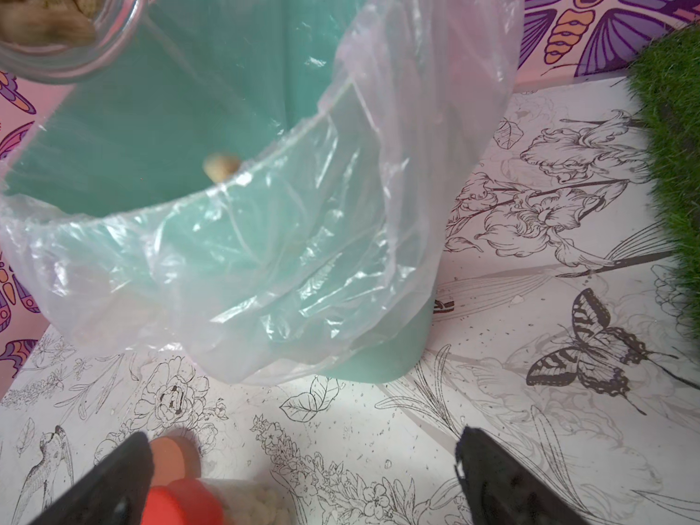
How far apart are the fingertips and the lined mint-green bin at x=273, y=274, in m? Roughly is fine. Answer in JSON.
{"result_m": 0.05}
